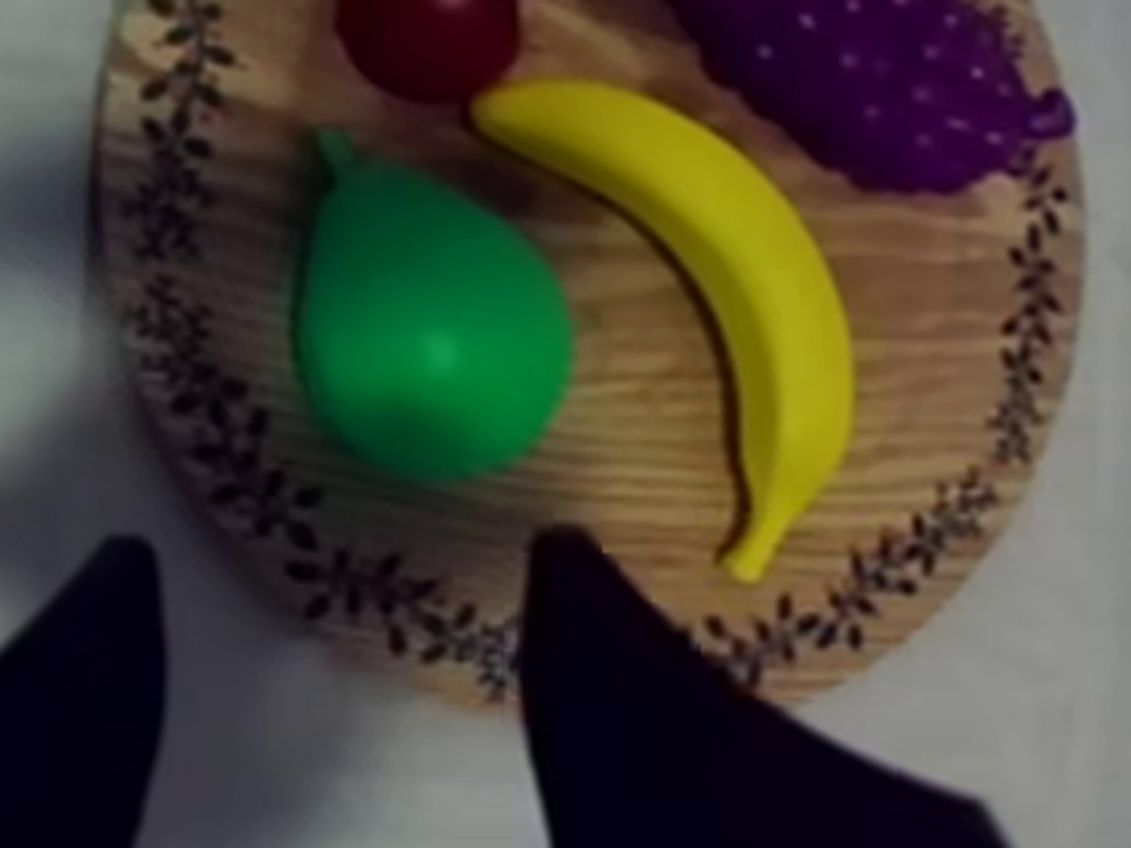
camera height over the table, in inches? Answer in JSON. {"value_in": 11.8}
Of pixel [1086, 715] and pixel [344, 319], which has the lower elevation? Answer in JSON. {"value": "pixel [1086, 715]"}
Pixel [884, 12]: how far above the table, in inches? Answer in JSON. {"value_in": 1.7}
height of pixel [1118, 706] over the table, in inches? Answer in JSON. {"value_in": 0.0}
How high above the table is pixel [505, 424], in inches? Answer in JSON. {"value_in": 1.9}
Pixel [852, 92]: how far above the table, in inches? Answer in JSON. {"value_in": 1.5}
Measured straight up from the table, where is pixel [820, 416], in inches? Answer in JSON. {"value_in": 1.2}
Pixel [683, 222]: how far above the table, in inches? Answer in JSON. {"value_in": 1.1}
